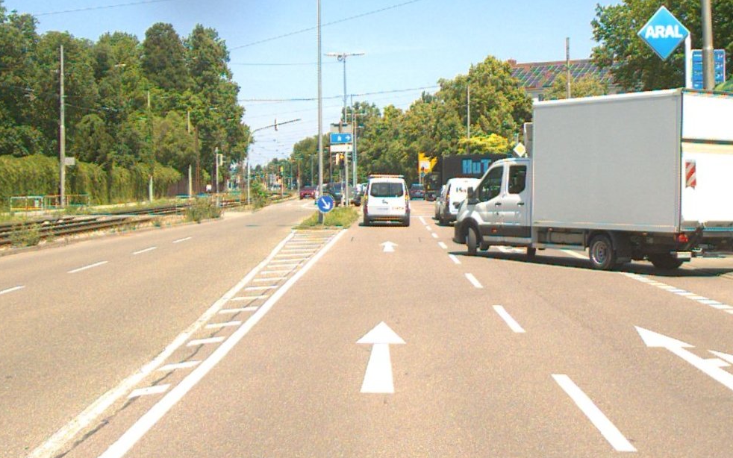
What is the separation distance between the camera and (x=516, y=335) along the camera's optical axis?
12.8 metres

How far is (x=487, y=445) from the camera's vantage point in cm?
731

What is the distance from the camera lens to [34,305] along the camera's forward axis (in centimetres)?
1650

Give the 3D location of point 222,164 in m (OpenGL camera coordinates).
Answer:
(-7.96, 3.41, -67.12)

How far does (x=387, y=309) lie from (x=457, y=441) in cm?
810

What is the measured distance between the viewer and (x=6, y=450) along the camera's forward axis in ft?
23.8

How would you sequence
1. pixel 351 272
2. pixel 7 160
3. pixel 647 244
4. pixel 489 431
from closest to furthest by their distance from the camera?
1. pixel 489 431
2. pixel 351 272
3. pixel 647 244
4. pixel 7 160

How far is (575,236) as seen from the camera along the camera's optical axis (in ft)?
83.7

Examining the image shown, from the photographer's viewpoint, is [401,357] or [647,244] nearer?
[401,357]

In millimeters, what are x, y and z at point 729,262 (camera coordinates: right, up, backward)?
(7558, -671, -24876)

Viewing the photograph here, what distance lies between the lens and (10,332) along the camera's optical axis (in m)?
13.4

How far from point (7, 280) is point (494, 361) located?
12528 mm

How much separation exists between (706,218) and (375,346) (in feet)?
39.5

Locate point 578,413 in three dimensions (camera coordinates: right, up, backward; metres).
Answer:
(1.46, -1.21, -8.30)

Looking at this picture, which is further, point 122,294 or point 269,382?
point 122,294

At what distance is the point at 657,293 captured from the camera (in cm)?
1836

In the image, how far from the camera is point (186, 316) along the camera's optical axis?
14.6 metres

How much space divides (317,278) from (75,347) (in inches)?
331

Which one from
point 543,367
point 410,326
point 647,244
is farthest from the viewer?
point 647,244

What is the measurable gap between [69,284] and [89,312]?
468 cm

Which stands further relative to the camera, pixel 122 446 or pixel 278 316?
pixel 278 316

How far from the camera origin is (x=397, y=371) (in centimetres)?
1033

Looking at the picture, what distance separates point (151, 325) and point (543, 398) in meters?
6.16
